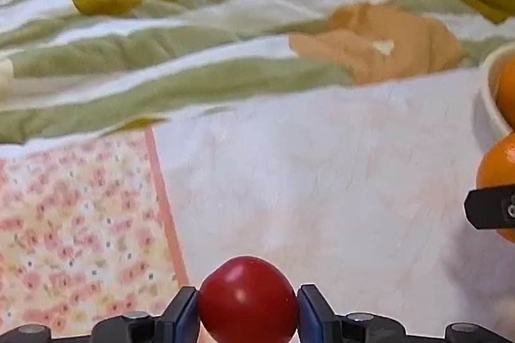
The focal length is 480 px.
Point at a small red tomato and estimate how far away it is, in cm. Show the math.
Location: (249, 302)
Edge pixels: (213, 339), (285, 277)
Apparent span = √((285 - 213)² + (339 - 277)²) = 95 px
Actual span ≈ 2.9 cm
Depth = focal length · actual span / apparent span = 480 · 2.9 / 95 = 14.7 cm
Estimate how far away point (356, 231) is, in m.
0.259
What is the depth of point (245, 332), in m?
0.137
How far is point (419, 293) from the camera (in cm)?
23.2
